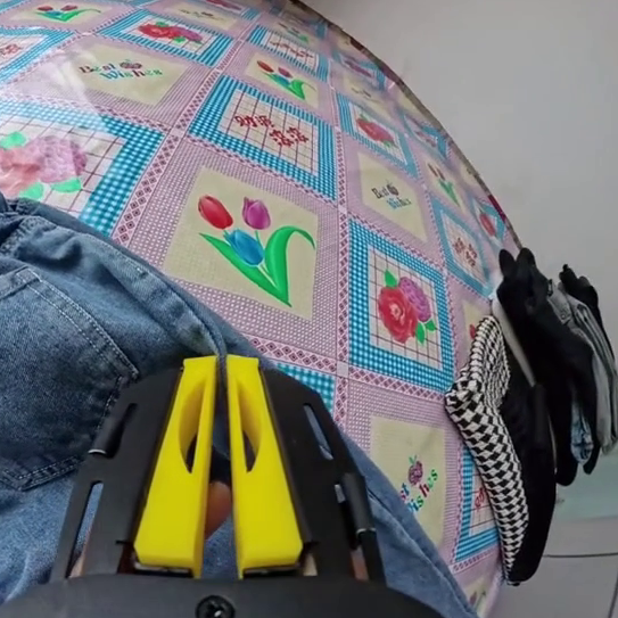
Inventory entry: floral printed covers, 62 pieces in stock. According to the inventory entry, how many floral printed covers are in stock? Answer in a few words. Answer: 62 pieces
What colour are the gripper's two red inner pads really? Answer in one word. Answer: Yellow
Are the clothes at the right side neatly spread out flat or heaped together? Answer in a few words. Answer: Heaped together
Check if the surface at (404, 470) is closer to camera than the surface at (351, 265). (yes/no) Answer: Yes.
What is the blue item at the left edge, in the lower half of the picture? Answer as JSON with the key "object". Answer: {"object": "denim garment"}
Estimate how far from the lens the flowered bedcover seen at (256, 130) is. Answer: Judging by eye, the flowered bedcover seen at (256, 130) is 45.9 cm from the camera.
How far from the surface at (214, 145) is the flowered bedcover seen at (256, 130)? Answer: A string stretched from the flowered bedcover seen at (256, 130) to the surface at (214, 145) would measure 10.2 cm.
